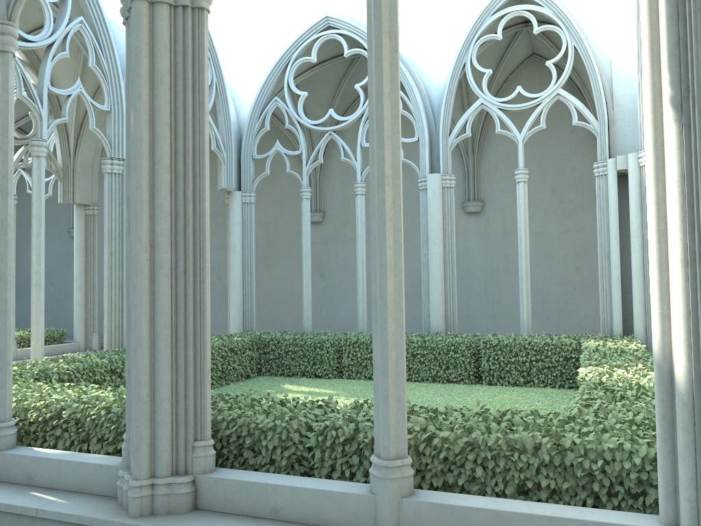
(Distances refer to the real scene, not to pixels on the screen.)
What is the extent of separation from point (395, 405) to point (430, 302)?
27.7 ft

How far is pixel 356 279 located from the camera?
56.8ft

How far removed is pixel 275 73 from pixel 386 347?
11260 mm

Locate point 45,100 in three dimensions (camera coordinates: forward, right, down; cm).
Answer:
(886, -445, -237)

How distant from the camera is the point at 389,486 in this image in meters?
3.57

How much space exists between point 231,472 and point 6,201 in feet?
9.46

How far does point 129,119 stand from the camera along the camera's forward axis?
438 centimetres

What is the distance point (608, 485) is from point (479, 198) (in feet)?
42.8

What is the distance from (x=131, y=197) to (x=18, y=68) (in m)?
5.73

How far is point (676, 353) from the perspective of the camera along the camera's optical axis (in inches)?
120

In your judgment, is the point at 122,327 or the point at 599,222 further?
the point at 599,222

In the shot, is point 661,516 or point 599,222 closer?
point 661,516

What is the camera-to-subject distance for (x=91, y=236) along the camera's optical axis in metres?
15.5

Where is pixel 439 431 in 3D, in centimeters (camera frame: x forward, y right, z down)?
(401, 59, 111)

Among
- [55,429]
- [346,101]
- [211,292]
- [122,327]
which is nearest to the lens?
[55,429]

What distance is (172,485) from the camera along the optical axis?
405 centimetres

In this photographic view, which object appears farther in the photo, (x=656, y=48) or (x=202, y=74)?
(x=202, y=74)

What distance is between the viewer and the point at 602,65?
11.5 metres

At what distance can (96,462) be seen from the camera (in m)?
4.44

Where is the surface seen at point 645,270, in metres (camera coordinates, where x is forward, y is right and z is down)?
(10.23, 4.97, 0.13)

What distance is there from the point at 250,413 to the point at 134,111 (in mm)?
2286

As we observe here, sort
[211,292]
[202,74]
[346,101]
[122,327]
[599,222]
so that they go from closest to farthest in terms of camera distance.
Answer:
1. [202,74]
2. [122,327]
3. [599,222]
4. [346,101]
5. [211,292]

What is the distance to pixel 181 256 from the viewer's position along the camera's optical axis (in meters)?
4.17
